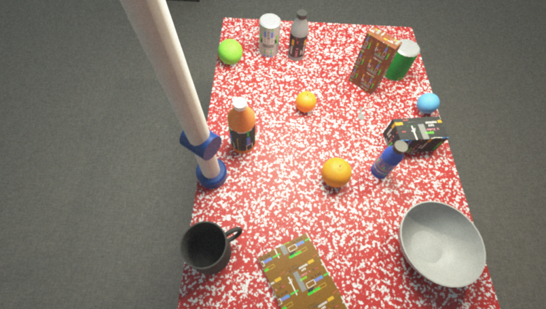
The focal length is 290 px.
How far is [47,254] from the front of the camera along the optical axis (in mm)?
1308

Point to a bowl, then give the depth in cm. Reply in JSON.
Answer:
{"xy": [442, 244], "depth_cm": 68.3}

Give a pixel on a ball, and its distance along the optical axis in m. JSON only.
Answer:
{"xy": [428, 103], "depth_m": 0.825}

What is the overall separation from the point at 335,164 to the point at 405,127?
0.22 metres

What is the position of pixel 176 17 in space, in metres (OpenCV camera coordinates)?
(-0.717, -1.012, 2.105)

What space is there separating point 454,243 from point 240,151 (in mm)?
565

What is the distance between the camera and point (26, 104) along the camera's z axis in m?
1.69

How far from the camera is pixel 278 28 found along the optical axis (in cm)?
85.9

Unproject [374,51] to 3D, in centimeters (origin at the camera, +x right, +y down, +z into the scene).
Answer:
(27.8, -28.1, 78.2)

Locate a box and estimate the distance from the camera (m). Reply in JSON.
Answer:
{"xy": [416, 133], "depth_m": 0.748}

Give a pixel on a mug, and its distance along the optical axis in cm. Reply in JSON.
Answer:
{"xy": [208, 246], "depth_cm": 65.6}

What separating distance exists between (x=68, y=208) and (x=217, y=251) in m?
1.17

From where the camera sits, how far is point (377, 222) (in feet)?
2.32

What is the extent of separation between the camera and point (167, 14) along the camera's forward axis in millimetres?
318

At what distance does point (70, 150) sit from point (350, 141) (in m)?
1.52

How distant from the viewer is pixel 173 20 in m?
2.09

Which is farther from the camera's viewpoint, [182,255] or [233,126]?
[233,126]

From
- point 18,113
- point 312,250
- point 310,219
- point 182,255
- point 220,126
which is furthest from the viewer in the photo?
point 18,113

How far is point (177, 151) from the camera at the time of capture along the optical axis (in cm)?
158.5

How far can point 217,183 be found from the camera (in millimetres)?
701

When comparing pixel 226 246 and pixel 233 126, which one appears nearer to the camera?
pixel 226 246
